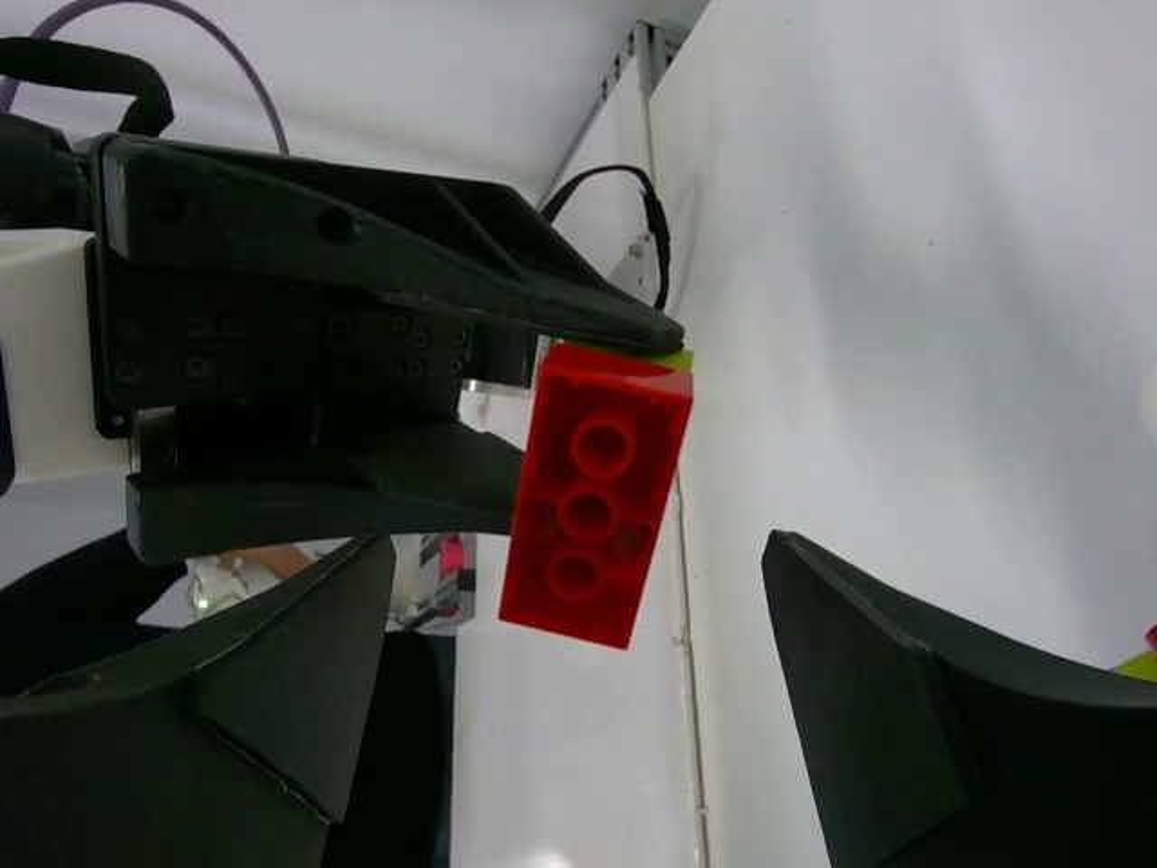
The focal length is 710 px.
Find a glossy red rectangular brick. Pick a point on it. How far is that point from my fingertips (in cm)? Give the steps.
Where the fingertips would meet: at (578, 546), depth ≈ 14.9 cm
Glossy red rectangular brick: at (608, 424), depth ≈ 14.5 cm
Forward = object depth - fingertip depth = 14.5 - 14.9 = -0.4 cm
Right of the fingertips ≈ 0.6 cm
Down from the fingertips ≈ -2.5 cm
Distance = √(forward² + right² + down²) = √((-0.4)² + 0.6² + (-2.5)²) = 2.6 cm
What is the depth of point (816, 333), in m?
0.389
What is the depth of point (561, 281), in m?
0.181
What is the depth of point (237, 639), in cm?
8.7
